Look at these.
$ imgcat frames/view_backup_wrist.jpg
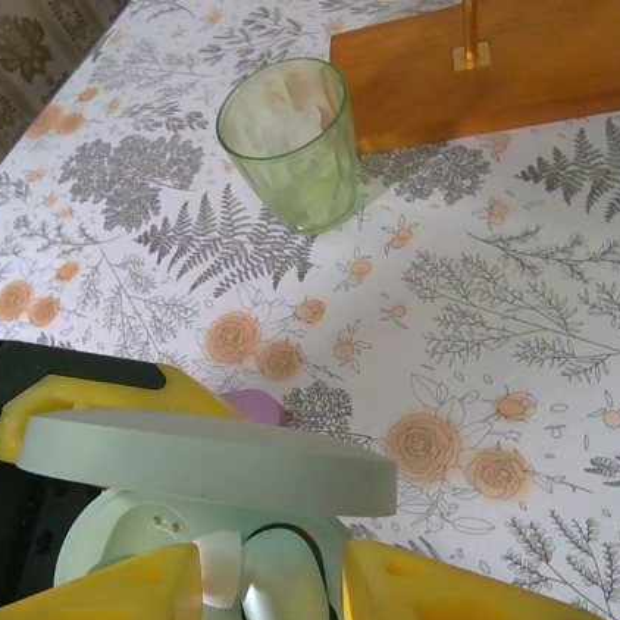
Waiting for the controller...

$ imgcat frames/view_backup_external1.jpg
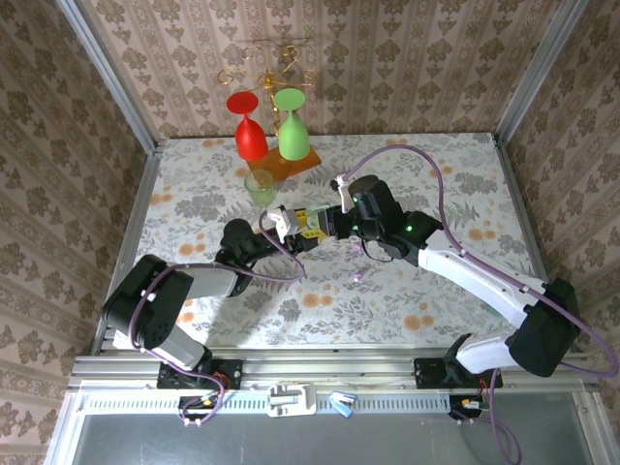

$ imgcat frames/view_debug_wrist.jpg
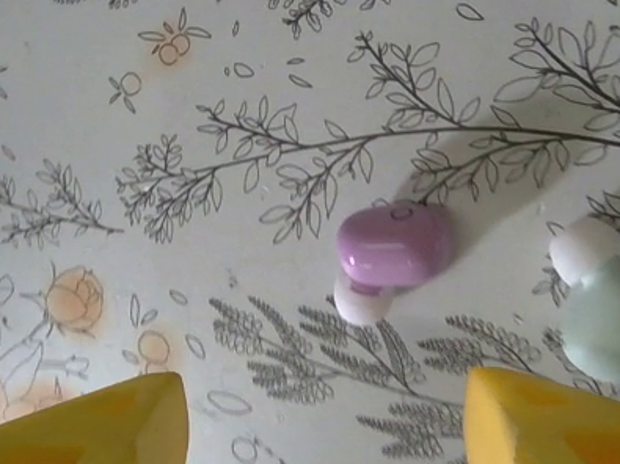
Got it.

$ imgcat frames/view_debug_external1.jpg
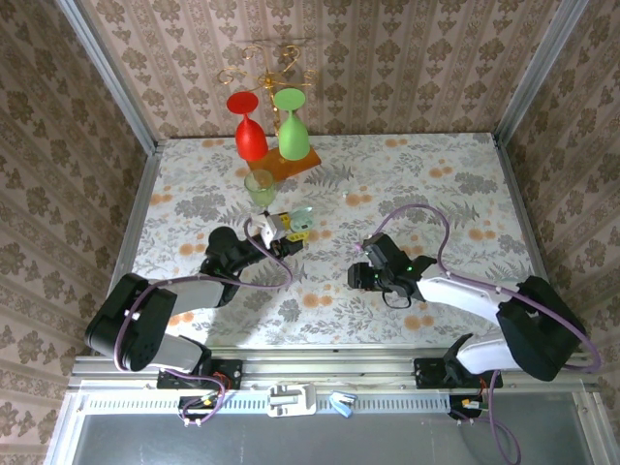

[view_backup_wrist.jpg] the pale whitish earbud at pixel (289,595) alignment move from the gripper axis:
0.4 centimetres right, 2.7 centimetres down
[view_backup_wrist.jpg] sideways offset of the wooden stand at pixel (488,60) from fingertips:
16.1 centimetres right
